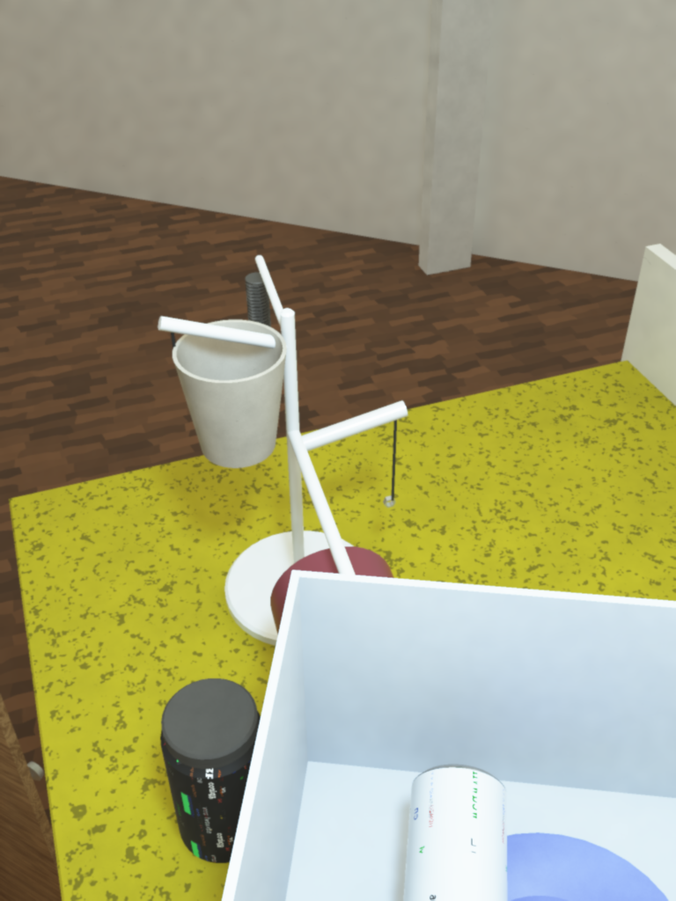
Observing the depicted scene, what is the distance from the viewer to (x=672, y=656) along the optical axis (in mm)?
645

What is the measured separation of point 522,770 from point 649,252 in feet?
2.155

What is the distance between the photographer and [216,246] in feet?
11.151

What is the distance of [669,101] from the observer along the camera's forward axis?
2.815 m

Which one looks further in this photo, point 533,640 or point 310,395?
point 310,395

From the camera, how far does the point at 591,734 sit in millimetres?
709

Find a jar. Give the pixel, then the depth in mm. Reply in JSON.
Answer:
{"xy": [209, 762], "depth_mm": 629}

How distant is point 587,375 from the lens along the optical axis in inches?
47.21

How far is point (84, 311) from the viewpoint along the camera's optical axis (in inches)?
120.56

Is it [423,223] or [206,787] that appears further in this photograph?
[423,223]

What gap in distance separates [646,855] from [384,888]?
197 mm

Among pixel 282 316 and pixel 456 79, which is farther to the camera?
pixel 456 79

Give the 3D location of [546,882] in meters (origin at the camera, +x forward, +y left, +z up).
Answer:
(0.660, -0.144, -0.298)

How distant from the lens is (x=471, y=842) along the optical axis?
610mm

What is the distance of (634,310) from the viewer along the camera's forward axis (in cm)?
118.6

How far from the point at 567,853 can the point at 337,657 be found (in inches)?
8.23

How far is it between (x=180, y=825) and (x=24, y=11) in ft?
11.186

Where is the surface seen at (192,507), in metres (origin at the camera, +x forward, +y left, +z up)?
(1.016, 0.155, -0.060)
